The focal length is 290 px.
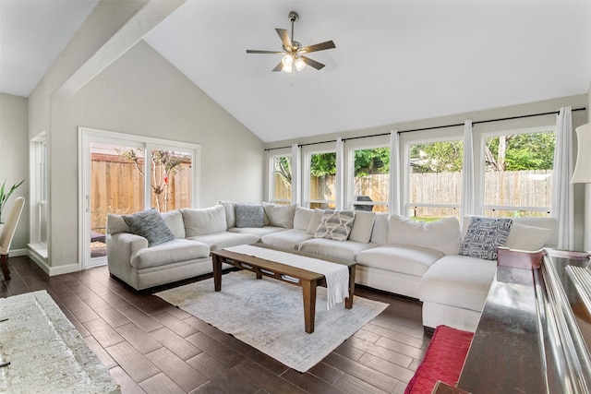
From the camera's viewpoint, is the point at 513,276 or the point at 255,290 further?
the point at 255,290

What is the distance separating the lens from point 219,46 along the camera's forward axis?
14.0 feet

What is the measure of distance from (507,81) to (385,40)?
5.10 feet

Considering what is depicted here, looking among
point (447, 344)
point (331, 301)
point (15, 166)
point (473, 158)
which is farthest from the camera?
point (15, 166)

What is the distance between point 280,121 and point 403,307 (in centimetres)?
406

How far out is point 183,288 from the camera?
3.39 meters

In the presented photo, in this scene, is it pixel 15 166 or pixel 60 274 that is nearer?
pixel 60 274

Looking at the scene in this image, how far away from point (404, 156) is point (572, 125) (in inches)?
78.4

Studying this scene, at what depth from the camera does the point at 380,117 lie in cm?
479

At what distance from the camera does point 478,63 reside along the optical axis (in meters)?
3.32

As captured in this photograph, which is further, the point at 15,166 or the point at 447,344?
the point at 15,166

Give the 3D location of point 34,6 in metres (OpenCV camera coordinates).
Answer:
(-2.61, -1.90, 2.90)

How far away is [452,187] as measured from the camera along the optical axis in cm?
438

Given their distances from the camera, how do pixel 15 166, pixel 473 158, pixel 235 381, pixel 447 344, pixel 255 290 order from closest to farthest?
pixel 447 344 → pixel 235 381 → pixel 255 290 → pixel 473 158 → pixel 15 166

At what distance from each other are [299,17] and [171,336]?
3514 millimetres

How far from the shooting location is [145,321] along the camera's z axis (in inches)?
101

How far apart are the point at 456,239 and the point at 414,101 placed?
2056 mm

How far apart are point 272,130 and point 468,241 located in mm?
4213

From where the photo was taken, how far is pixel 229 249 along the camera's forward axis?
342cm

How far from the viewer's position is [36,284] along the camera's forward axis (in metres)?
3.49

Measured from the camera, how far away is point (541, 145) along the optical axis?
3.71 metres

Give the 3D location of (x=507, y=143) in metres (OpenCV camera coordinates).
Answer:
(2.87, -0.73, 3.93)

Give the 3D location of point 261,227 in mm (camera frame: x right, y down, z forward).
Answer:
(-622, 562, 5348)
